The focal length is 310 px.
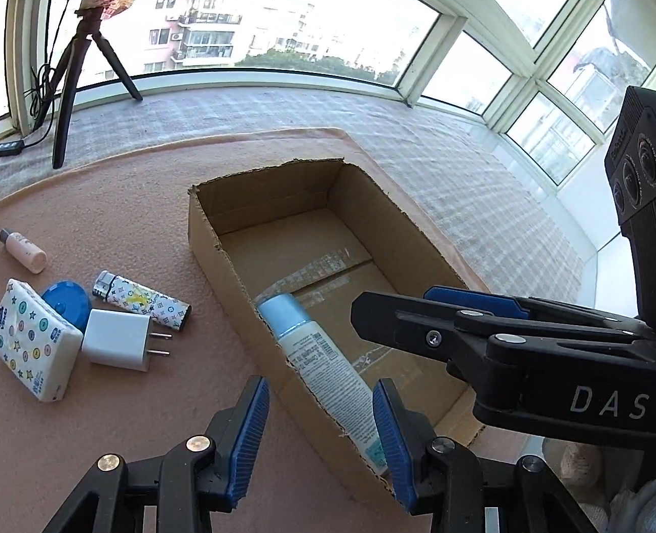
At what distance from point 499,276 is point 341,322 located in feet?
0.986

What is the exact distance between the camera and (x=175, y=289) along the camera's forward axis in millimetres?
223

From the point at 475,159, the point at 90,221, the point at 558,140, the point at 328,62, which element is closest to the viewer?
the point at 90,221

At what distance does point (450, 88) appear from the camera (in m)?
0.921

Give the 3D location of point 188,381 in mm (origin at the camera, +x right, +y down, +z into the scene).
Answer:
(-95, 76, 185)

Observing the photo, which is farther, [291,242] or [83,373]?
[291,242]

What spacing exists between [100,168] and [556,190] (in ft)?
5.142

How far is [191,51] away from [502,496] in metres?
0.626

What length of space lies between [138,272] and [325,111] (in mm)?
460

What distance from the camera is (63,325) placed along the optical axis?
0.440 feet

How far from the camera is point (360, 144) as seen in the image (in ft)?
1.625

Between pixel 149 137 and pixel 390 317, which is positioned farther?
pixel 149 137

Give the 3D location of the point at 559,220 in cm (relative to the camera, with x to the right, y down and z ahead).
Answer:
(80.4, -18.7, 86.1)

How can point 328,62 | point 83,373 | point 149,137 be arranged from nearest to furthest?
point 83,373 < point 149,137 < point 328,62

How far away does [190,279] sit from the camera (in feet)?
0.763

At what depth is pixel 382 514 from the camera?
17.1 cm

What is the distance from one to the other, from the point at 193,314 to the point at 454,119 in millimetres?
1065

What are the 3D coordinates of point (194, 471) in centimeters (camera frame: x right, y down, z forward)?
(-3.4, 5.1, 6.1)

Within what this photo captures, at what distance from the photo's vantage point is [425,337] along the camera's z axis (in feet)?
0.302

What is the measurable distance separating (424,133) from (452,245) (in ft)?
1.351

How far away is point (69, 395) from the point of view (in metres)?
0.141

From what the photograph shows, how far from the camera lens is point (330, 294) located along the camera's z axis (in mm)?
269

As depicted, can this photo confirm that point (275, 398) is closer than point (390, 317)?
No
